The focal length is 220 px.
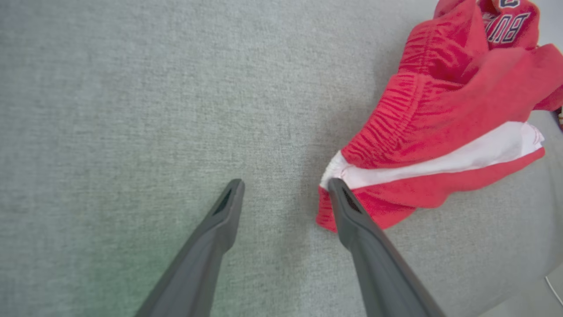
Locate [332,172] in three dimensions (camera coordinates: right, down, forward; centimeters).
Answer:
(2.4, 1.0, 10.2)

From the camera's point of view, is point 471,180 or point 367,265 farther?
point 471,180

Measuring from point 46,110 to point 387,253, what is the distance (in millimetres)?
136

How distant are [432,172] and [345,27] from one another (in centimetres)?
12.3

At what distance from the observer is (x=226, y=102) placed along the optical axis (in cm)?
10.9

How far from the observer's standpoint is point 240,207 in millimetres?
90

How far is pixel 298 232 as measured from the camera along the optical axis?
10.0 cm

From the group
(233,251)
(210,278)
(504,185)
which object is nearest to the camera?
(210,278)

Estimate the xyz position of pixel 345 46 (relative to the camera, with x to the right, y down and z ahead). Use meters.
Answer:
(0.047, -0.077, 0.158)

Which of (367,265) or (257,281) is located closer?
(367,265)

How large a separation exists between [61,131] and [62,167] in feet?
0.05

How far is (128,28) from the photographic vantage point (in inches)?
4.16

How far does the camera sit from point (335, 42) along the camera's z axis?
0.16 m

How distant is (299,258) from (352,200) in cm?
3.8

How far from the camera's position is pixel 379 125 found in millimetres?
105

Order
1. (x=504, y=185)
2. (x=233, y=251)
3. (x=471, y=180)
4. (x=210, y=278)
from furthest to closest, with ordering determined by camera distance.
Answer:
(x=504, y=185) → (x=471, y=180) → (x=233, y=251) → (x=210, y=278)

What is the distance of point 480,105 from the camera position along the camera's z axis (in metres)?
0.11

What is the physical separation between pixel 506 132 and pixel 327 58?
4.97 inches

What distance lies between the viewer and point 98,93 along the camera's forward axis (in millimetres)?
90

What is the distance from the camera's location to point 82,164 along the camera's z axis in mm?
80

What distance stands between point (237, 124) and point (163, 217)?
5.2cm

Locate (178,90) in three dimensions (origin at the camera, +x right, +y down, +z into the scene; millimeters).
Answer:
(-49, -29, 103)

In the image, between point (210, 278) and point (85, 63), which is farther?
point (85, 63)
